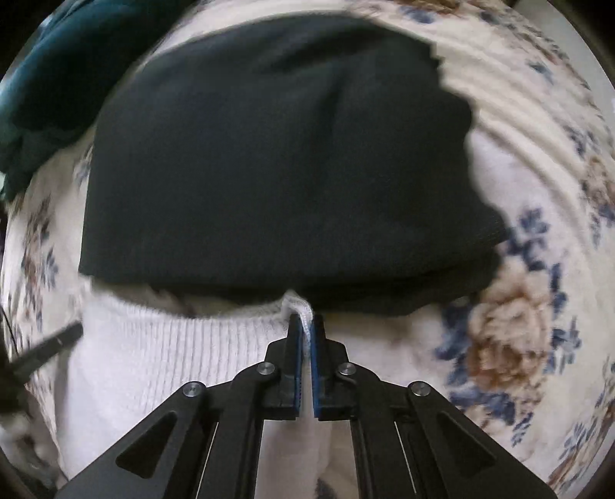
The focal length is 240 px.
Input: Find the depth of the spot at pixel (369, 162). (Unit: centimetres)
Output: That's 10 cm.
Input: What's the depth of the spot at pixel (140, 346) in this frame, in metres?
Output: Roughly 0.13 m.
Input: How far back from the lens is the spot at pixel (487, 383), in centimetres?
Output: The camera is 12 cm from the spot at pixel (487, 383).
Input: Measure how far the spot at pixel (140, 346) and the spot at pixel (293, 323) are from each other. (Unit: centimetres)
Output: I'd say 12 cm.
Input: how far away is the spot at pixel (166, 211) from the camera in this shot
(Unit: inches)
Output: Looks like 4 in.
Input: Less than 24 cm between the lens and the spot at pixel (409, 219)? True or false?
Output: true
